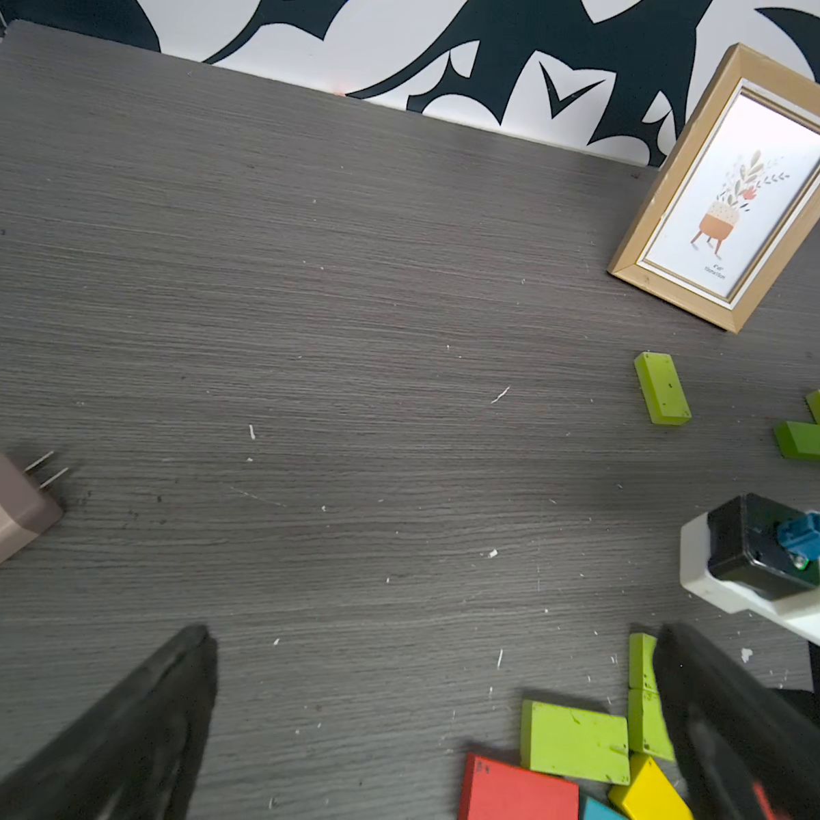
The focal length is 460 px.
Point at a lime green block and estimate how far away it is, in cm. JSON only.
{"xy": [572, 741], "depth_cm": 25.0}
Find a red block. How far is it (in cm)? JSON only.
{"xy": [504, 793], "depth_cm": 23.3}
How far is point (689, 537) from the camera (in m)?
0.213
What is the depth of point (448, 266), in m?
0.414
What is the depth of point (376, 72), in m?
0.492
